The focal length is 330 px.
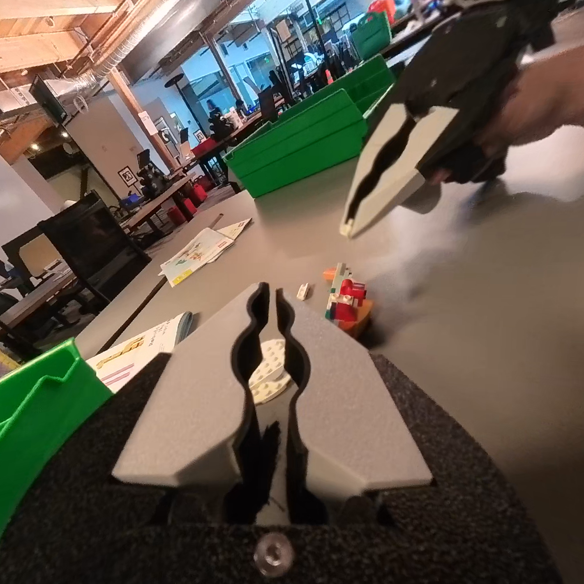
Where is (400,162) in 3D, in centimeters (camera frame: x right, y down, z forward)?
(7.4, -8.9, 25.3)

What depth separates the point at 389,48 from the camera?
11.714ft

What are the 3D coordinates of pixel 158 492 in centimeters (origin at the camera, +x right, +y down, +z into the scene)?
(-2.5, 3.8, 5.6)

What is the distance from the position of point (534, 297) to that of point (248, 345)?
17.3 centimetres

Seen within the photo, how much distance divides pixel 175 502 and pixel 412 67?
1.042 ft

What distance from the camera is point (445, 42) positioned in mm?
258

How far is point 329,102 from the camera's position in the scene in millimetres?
551

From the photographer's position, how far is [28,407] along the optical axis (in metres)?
0.139

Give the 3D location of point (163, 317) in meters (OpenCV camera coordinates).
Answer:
(-0.179, 0.040, 0.440)

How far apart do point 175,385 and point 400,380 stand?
0.192 ft

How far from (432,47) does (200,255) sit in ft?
1.399

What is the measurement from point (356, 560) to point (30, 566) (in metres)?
0.050

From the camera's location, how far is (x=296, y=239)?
43.6cm

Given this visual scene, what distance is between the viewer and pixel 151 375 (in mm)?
83

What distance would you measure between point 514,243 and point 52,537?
27.3cm

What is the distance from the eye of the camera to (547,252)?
21.6 centimetres

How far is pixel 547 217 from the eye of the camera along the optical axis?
0.243 meters

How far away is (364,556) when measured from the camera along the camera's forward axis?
0.152 ft
